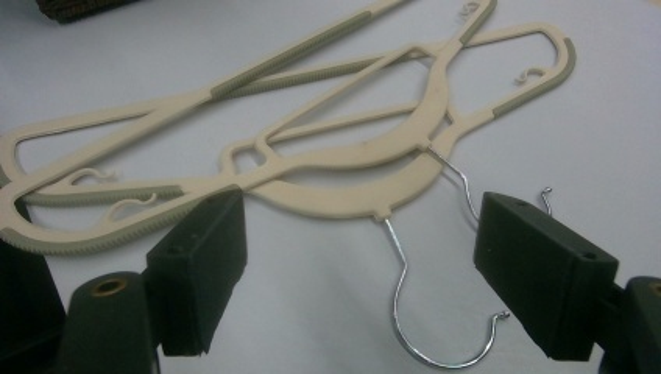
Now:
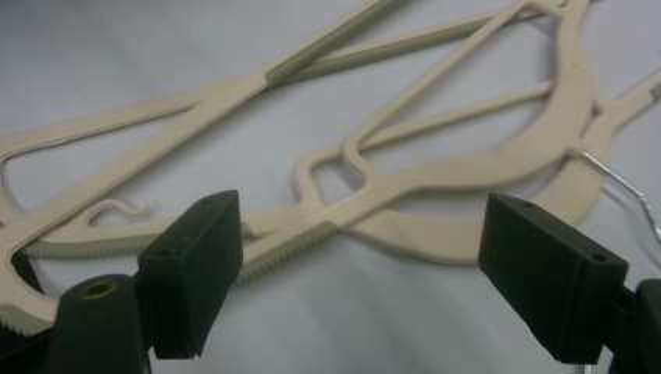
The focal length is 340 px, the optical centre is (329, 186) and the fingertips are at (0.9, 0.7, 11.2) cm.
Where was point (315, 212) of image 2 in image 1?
[227, 179]
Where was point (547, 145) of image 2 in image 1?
[402, 142]
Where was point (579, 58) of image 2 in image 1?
[441, 85]
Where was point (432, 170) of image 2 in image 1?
[314, 154]
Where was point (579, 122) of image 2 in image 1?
[429, 128]
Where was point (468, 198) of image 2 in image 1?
[340, 175]
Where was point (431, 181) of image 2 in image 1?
[312, 162]
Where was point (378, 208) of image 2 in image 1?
[271, 178]
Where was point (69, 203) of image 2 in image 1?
[58, 169]
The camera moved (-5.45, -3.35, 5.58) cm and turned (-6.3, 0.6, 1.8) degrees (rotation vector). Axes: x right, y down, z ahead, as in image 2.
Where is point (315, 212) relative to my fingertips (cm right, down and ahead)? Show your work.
Same point in image 1: (227, 179)
Lens distortion: small
With the camera's turn undone = (227, 179) rotated by (6.3, -0.6, -1.8) degrees = (222, 145)
Parallax in x = 222 - 315 = -93 px
Pixels from centre = 222 - 329 = -107 px
Depth = (focal length × move right - pixels from centre × move ahead) / parallax = (340 × (-5.45) - (-107) × 5.58) / (-93) = (-1853 - (-597.06)) / (-93) = -1255.94 / (-93) = 13.5 cm
Right of the camera = (x - centre x) × depth / focal length = (315 - 329) × 13.5 / 340 = -0.6 cm
Down from the camera = (y - centre y) × depth / focal length = (212 - 186) × 13.5 / 340 = 1.0 cm
Offset = (right, down, depth) - fingertips = (-0.6, 1.0, 13.5) - (0.9, 0.7, 11.2) = (-1.5, 0.3, 2.3) cm
Would closing now pinch that exact spot? no
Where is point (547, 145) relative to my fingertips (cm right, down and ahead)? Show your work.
Same point in image 1: (402, 142)
Lens distortion: small
With the camera's turn undone = (402, 142) rotated by (6.3, -0.6, -1.8) degrees = (398, 101)
Parallax in x = 398 - 547 = -149 px
Pixels from centre = 398 - 329 = 69 px
Depth = (focal length × move right - pixels from centre × move ahead) / parallax = (340 × (-5.45) - 69 × 5.58) / (-149) = (-1853 - 385.02) / (-149) = -2238.02 / (-149) = 15.0 cm
Right of the camera = (x - centre x) × depth / focal length = (547 - 329) × 15.0 / 340 = 9.6 cm
Down from the camera = (y - centre y) × depth / focal length = (145 - 186) × 15.0 / 340 = -1.8 cm
Offset = (right, down, depth) - fingertips = (9.6, -1.8, 15.0) - (0.9, 0.7, 11.2) = (8.7, -2.5, 3.8) cm
Would closing now pinch that exact spot? no
